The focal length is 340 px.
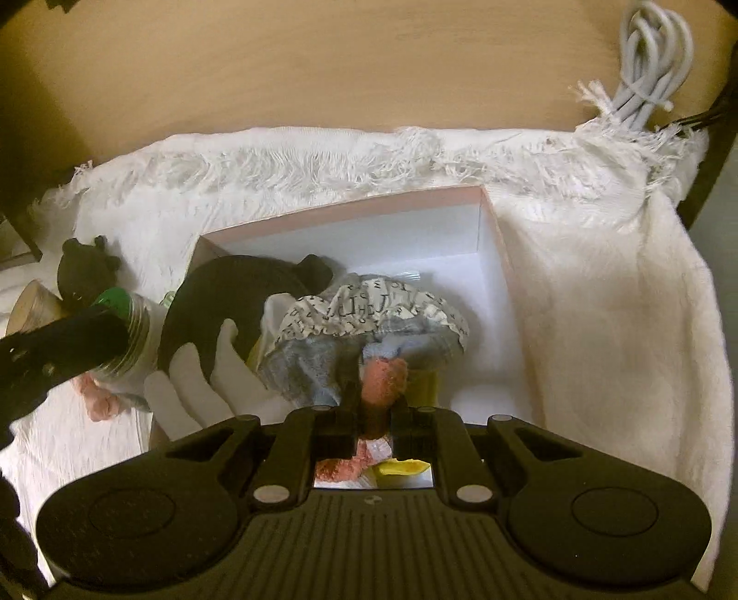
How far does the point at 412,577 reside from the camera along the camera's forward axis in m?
0.04

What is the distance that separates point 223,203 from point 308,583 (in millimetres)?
291

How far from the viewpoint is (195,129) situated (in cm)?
26.9

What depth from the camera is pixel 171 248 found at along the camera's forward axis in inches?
11.14

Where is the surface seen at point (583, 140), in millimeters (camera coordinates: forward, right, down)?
(188, 142, -117)

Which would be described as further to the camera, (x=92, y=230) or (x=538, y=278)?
(x=92, y=230)

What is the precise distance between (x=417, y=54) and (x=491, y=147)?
8.7cm

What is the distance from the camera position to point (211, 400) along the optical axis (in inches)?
6.40

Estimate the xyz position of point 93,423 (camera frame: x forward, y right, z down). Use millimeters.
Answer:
(243, -276, 111)

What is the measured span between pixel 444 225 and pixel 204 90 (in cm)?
23.7

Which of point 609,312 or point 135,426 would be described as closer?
point 609,312

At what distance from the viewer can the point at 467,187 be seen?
0.640ft

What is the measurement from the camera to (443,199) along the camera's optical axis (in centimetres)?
20.4

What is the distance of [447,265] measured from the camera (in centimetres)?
24.8

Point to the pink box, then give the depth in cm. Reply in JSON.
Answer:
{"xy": [489, 217], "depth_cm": 19.4}

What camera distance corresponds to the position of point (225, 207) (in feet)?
0.88

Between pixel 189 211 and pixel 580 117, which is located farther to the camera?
pixel 189 211

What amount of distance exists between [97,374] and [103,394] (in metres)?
0.07
